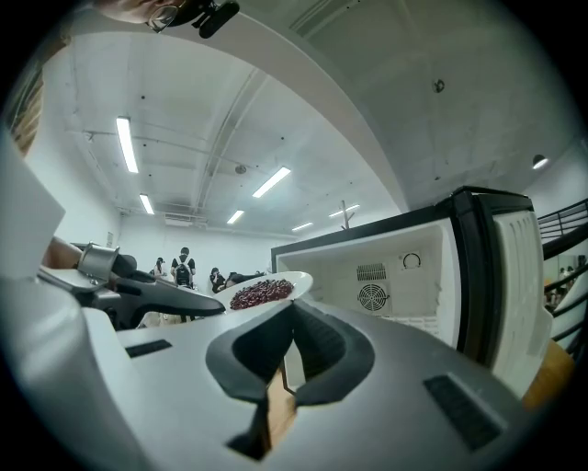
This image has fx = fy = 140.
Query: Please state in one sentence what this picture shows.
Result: The picture shows a fisheye view from a gripper's camera, with a white plate of small dark red items beside an open, white-lined appliance in a large room.
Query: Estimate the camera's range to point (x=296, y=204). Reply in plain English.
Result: From the look of it, point (x=296, y=204) is 5.44 metres from the camera.
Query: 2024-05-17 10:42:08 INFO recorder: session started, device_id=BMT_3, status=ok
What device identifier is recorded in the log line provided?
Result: The recorded device identifier is BMT_3.
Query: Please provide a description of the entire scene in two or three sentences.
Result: The photograph, taken through a wide-angle lens, shows the dark fingertips of a gripper in the foreground, with a white plate of small dark red items just beyond them. To the right stands an open appliance with a black exterior, a white interior and a round vent on its back wall. Several people are visible in the background of a white-walled room lit by long ceiling lights.
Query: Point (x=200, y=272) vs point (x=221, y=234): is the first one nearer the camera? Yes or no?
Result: Yes
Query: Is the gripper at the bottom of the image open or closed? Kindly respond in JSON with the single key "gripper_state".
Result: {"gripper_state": "closed"}
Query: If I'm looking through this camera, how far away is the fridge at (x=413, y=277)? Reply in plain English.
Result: Measured from the camera, the fridge at (x=413, y=277) is 0.28 metres away.
